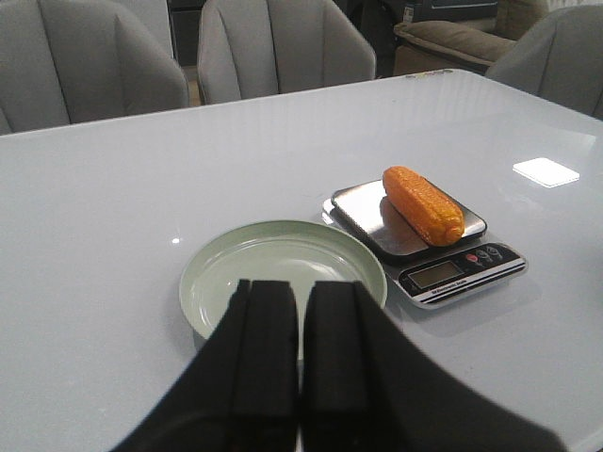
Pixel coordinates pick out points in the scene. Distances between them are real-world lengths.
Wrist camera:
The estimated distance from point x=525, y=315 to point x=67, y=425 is 41 cm.
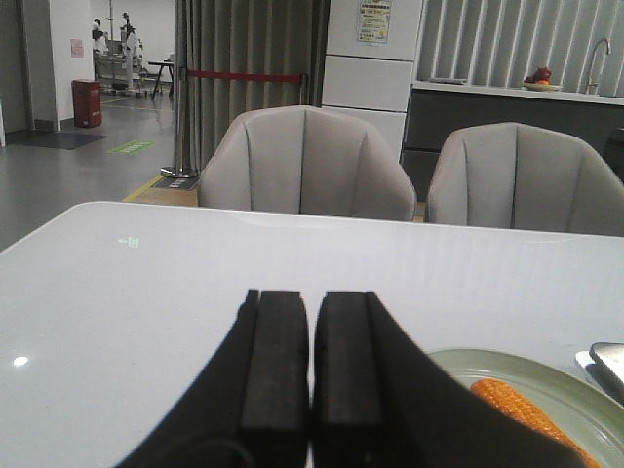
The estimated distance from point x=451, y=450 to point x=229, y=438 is 3 cm.
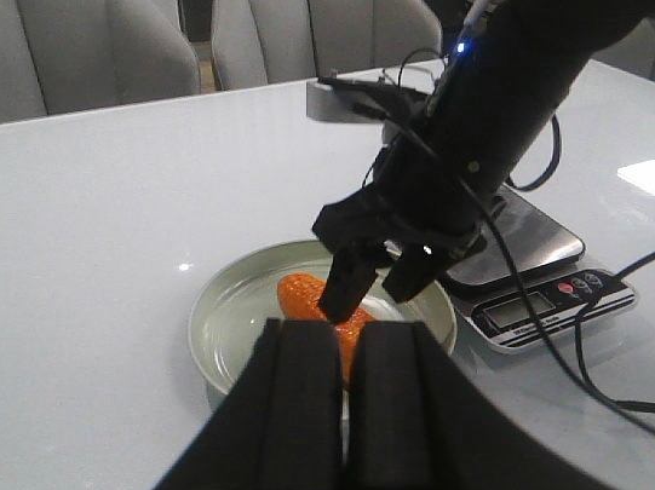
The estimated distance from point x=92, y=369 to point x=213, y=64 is 76 cm.
